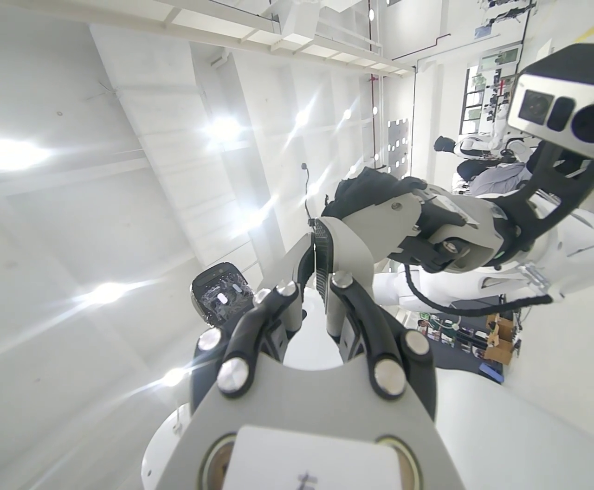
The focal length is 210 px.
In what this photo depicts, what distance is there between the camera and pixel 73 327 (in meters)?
3.208

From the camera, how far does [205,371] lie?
0.207 feet

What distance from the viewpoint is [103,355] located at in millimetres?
3557

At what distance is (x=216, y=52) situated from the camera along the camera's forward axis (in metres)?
4.282

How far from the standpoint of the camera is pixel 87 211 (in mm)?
3438

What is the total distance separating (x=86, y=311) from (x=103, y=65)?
4009 mm

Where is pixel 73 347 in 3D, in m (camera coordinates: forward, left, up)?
(3.215, 3.771, -1.846)

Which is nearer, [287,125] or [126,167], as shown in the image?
[126,167]

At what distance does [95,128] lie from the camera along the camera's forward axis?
132.92 inches

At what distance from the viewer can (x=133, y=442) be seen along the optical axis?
3.760 m

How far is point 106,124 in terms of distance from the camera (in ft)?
11.393

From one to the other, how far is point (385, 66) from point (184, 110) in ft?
19.450

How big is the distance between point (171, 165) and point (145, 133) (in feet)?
2.068

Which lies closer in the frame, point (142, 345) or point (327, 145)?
point (142, 345)

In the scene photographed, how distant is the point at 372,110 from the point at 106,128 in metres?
7.153

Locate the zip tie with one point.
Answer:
(306, 194)

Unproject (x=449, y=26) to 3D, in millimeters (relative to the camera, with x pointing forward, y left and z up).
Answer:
(5594, -3653, 5494)

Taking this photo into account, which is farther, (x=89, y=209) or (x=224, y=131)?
(x=224, y=131)
